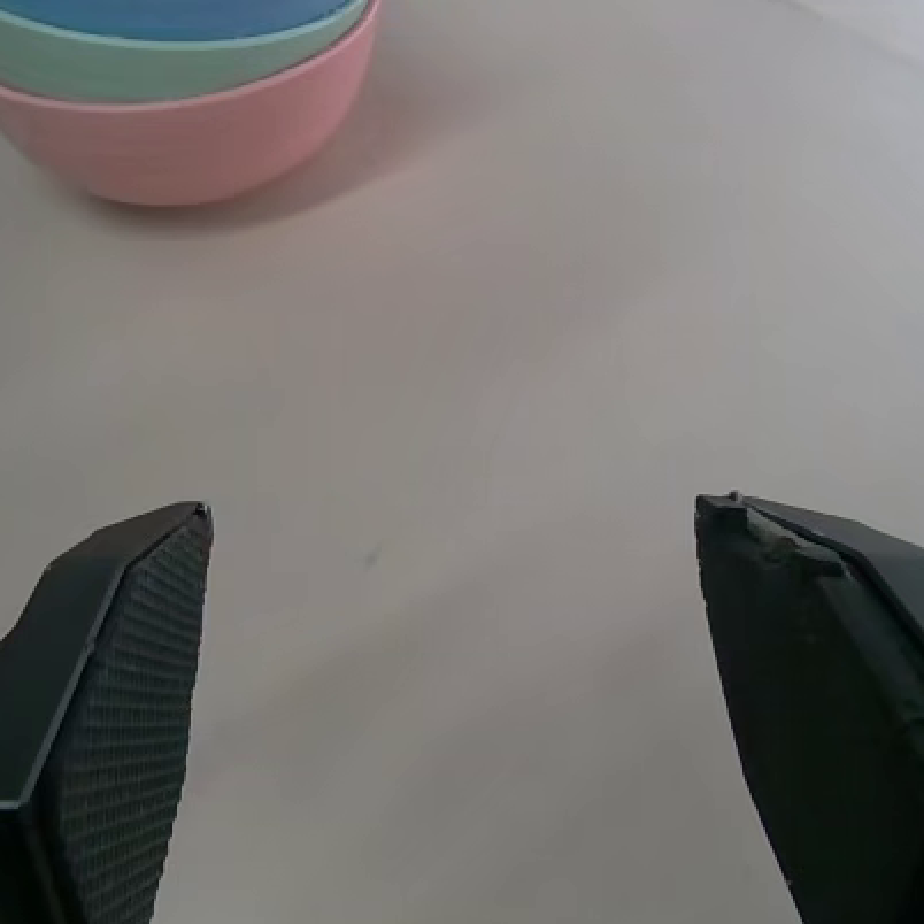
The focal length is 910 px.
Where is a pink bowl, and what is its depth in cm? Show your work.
Location: (205, 148)
Edge pixels: (4, 132), (360, 89)
Size in the image = sqrt((360 - 4)**2 + (132 - 89)**2) = 359 px
Physical size ~ 10.6 cm
Distance from the camera = focal length * physical size / size in the image = 910 * 10.6 / 359 = 26.9 cm
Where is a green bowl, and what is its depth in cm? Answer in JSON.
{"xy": [21, 54], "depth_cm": 23.4}
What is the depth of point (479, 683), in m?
0.179
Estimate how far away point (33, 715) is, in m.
0.061
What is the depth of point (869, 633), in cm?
6.8
